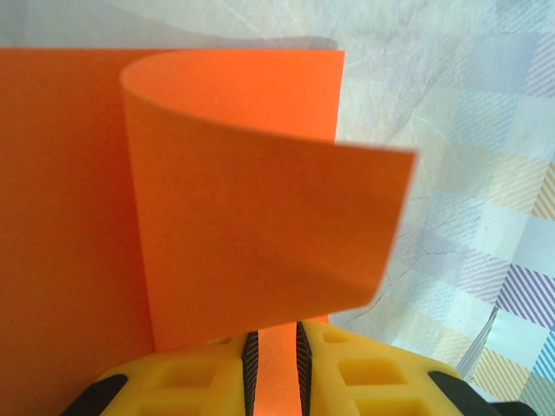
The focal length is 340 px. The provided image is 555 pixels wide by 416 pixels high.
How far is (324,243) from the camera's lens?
7.0cm

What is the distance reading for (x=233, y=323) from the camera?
0.072 metres

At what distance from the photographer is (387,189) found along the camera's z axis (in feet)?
0.219

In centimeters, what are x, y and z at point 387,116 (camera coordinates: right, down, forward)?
(3.7, -3.0, 10.8)

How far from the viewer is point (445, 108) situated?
13.9 centimetres

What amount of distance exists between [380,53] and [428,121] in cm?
5.0

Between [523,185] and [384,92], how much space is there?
1.095 ft

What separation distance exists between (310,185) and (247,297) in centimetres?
2.7

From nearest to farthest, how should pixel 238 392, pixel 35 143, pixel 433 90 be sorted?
pixel 35 143 → pixel 238 392 → pixel 433 90

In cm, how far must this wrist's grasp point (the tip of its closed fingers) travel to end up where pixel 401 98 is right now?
8.4

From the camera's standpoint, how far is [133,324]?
0.207ft

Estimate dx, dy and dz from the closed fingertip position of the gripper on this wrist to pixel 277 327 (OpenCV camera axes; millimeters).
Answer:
(0, -1, 5)

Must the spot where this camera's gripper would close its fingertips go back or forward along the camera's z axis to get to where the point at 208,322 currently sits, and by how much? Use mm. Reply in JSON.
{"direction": "back", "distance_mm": 22}

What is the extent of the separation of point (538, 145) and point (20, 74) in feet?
1.371

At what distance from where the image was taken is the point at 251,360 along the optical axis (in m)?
0.080

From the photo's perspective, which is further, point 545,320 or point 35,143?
point 545,320

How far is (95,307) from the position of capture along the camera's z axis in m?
0.057

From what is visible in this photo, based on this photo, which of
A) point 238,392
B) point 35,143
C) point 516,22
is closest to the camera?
point 35,143

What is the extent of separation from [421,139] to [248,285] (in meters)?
0.099

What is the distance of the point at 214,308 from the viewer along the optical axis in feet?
0.229

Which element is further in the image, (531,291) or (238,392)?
(531,291)

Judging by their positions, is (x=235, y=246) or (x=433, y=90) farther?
(x=433, y=90)

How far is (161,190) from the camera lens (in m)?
0.057

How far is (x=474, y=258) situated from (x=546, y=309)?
0.395 metres

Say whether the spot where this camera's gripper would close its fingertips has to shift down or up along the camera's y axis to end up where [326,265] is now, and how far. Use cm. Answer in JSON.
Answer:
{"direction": "up", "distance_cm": 2.3}

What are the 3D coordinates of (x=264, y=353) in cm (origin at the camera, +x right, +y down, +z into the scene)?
(-0.2, 4.2, 9.8)

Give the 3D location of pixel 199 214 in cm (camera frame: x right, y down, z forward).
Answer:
(-1.3, 0.1, 6.1)
